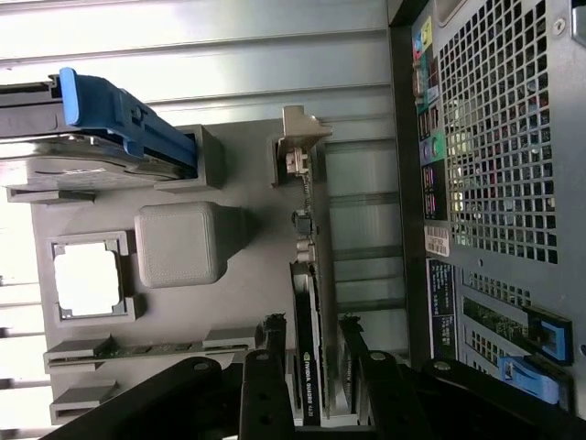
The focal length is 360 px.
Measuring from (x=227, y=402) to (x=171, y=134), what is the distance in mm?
134

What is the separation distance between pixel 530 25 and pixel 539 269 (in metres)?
0.089

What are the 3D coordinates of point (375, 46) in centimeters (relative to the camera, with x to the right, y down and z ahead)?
(6.1, -12.9, 26.0)

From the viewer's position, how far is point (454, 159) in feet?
0.656

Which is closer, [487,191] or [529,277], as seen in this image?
[529,277]

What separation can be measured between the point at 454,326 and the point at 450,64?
0.171m

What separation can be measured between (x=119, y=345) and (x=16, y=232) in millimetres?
116

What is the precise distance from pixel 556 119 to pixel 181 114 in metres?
0.230

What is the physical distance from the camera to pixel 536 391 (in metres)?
0.135

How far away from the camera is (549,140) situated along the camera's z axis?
12.4 cm

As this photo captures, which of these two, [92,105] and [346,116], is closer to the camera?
[92,105]

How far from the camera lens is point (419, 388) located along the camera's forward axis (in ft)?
0.322

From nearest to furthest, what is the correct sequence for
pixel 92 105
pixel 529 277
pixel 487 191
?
pixel 92 105
pixel 529 277
pixel 487 191

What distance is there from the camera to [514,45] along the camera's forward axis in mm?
139

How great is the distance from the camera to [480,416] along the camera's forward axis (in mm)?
86

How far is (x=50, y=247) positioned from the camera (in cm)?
24.9

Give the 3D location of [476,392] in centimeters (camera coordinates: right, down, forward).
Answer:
(4.5, 4.1, 8.7)

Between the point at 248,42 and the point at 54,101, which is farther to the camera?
the point at 248,42

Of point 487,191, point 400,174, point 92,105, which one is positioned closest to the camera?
point 92,105

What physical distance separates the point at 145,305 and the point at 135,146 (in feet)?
0.532

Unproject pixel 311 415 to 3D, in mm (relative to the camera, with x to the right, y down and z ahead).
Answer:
(11, 102, 192)

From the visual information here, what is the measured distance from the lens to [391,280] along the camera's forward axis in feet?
0.882

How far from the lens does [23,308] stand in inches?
10.77
